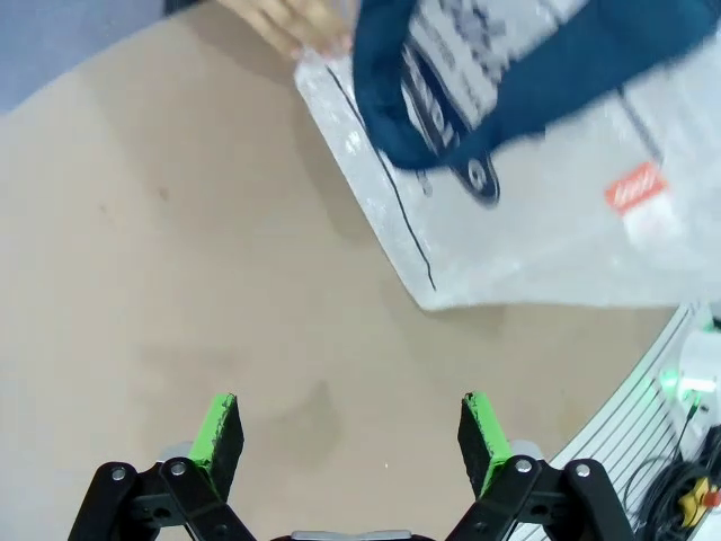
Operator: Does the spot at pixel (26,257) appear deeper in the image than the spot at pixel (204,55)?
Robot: no
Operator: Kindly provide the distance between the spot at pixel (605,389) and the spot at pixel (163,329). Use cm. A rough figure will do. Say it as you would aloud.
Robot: forty-eight centimetres
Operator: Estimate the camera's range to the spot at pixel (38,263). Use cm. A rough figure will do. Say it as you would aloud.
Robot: twenty-nine centimetres
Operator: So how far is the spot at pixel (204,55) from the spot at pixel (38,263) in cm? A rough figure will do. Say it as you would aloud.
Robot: twenty-six centimetres
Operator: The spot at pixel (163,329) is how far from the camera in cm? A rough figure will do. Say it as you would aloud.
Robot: thirty-one centimetres
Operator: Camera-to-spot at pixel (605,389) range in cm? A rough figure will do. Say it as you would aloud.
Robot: forty-one centimetres
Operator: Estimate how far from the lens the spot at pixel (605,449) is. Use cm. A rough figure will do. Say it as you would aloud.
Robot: forty centimetres
